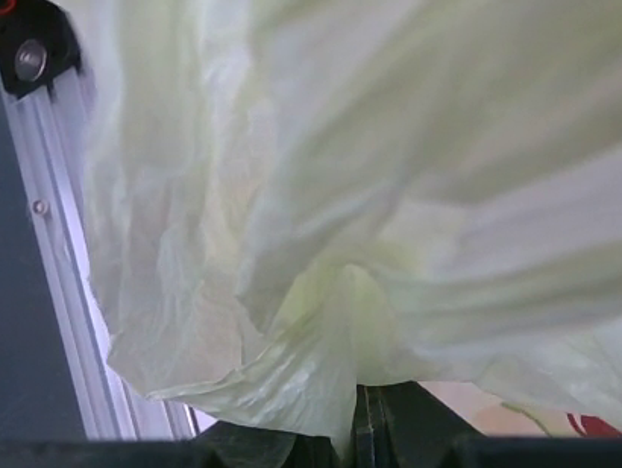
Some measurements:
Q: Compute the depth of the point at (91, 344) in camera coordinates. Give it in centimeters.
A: roughly 42.2 centimeters
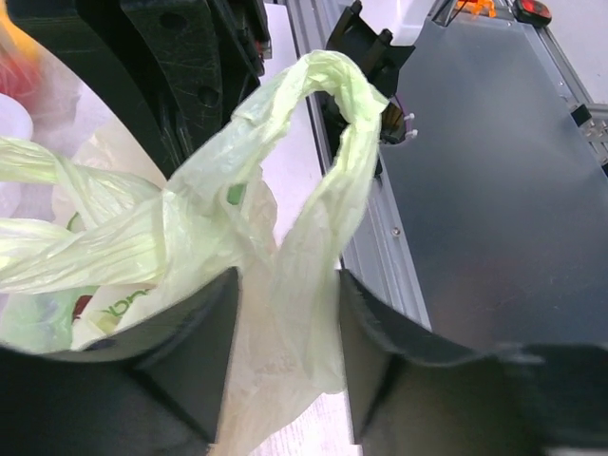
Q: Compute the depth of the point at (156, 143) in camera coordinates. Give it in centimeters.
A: roughly 15.8 centimeters
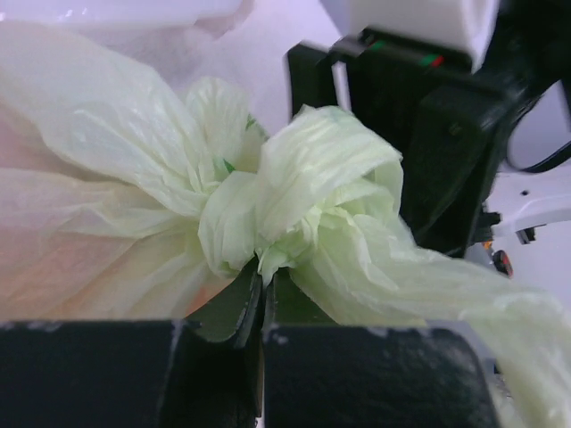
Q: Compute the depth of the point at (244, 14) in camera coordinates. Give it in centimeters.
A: roughly 39.8 centimeters
